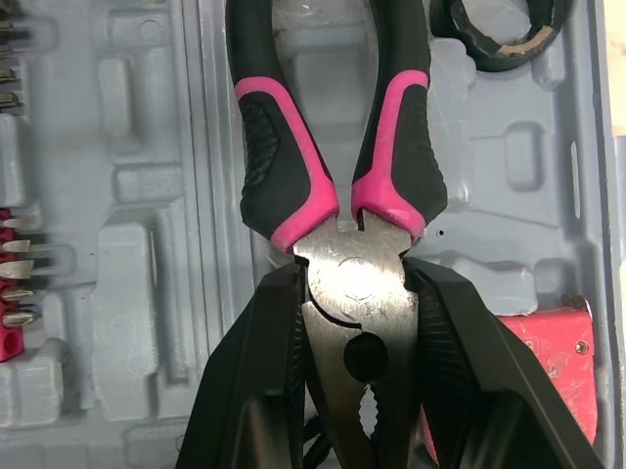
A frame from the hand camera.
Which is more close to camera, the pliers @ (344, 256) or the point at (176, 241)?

The pliers @ (344, 256)

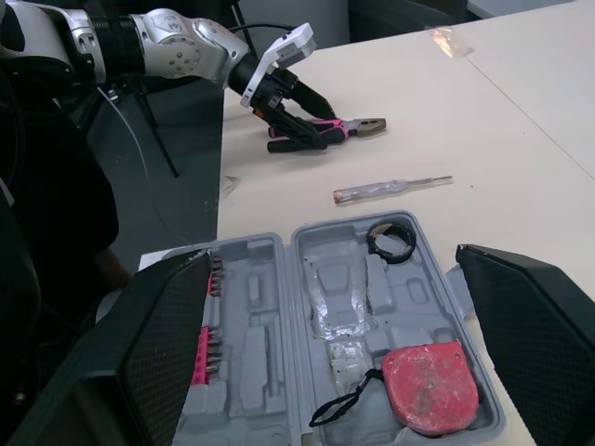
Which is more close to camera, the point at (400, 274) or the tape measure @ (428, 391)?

The tape measure @ (428, 391)

